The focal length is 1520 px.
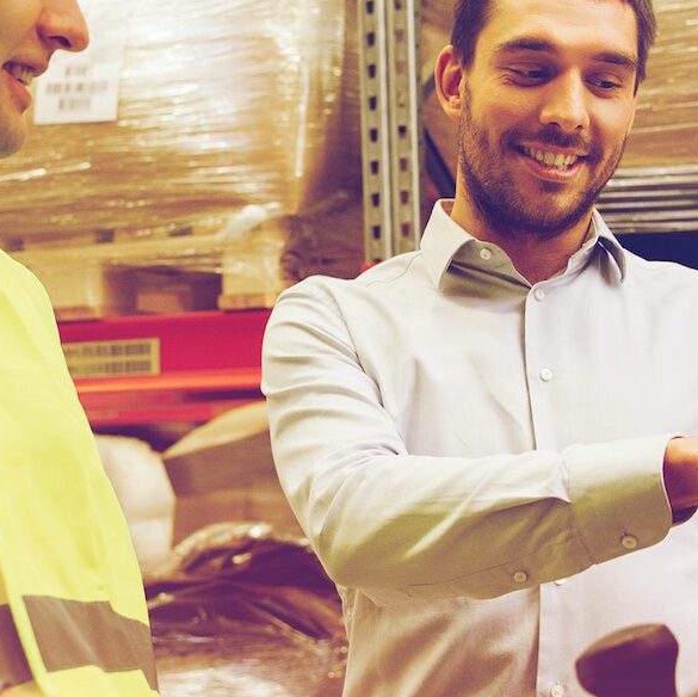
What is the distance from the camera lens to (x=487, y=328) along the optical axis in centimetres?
194

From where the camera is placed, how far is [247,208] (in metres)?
2.35

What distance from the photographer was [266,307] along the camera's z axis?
2422mm

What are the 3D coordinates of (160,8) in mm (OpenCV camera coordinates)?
(-304, -547, 2423)

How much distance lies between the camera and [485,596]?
156 cm

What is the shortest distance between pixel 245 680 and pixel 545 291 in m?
0.80

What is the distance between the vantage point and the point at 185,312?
2623 millimetres

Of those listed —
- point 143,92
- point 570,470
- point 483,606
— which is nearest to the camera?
point 570,470

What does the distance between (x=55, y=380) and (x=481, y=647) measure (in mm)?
876

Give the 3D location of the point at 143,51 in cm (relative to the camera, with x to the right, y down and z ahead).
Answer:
(-33, -47, 241)

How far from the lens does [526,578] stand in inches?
58.8

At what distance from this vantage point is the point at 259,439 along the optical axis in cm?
253

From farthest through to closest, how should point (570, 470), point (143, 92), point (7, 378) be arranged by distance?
point (143, 92) > point (570, 470) > point (7, 378)

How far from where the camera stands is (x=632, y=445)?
4.45 ft

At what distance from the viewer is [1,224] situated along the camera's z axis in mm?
2497

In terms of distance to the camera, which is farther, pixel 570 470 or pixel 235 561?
pixel 235 561

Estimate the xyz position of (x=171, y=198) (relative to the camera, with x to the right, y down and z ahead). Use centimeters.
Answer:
(-28, -24, 240)

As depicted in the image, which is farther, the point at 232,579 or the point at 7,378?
the point at 232,579

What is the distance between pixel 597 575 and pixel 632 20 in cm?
69

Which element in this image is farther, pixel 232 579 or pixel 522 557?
pixel 232 579

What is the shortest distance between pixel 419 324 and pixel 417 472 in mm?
420

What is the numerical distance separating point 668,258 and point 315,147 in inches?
22.5

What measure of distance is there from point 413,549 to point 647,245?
37.8 inches
